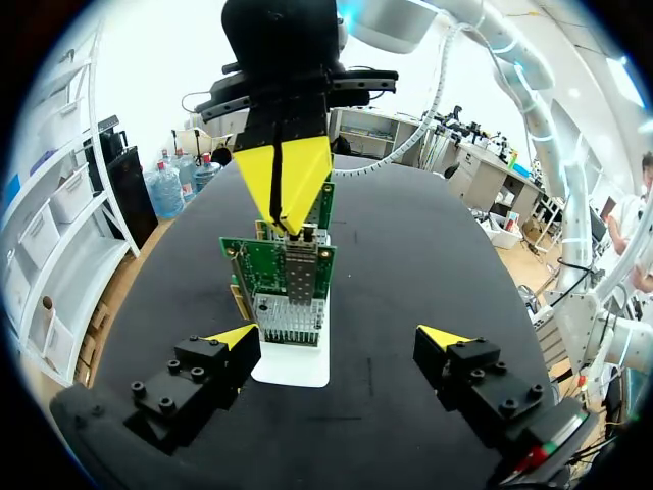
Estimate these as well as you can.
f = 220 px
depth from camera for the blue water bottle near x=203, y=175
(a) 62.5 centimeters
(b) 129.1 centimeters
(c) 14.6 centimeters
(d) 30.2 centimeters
b

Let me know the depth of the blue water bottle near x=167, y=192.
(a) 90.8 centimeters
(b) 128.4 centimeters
b

